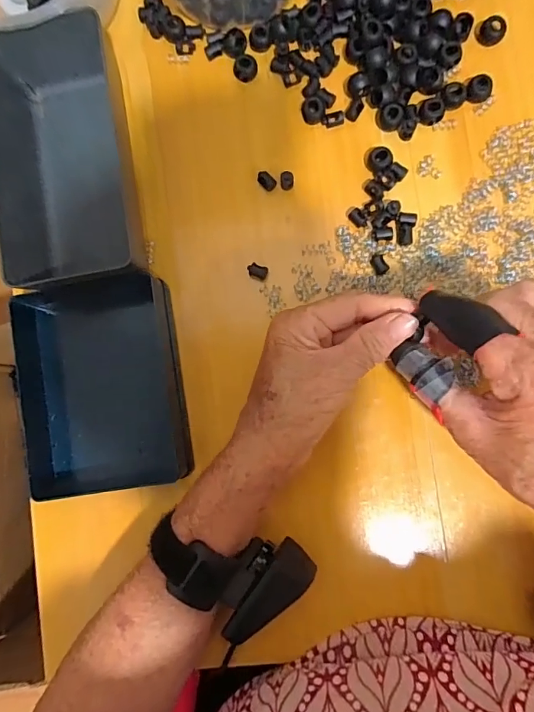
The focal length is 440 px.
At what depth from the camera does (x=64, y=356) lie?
351mm

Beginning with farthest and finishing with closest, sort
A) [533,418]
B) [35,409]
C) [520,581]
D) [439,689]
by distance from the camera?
[35,409]
[520,581]
[439,689]
[533,418]

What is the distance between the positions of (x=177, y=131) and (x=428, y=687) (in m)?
0.408

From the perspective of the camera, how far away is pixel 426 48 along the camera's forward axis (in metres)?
0.322

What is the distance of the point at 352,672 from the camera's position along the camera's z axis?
0.267m

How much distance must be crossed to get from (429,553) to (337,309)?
0.609ft

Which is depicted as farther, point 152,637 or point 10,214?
point 10,214

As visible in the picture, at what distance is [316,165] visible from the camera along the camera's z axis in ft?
1.098

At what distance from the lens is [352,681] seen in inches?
10.19

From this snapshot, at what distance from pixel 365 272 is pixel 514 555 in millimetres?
214

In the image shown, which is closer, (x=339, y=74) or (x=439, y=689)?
(x=439, y=689)

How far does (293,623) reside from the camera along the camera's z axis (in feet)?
1.029

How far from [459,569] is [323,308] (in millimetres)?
203

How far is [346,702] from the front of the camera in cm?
24.4

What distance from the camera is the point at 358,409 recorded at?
31.8cm

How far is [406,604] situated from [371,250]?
0.248 meters

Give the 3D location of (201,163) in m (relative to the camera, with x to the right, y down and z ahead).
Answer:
(-0.051, -0.149, 0.344)

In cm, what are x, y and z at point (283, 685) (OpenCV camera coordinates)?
(1.0, 20.0, 26.8)

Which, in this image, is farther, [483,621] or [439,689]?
[483,621]

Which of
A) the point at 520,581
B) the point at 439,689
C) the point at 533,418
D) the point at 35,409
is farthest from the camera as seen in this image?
the point at 35,409

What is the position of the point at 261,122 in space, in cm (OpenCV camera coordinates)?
(-0.4, -17.9, 34.1)

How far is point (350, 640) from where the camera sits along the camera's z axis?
0.297 m

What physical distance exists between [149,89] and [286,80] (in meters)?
0.108
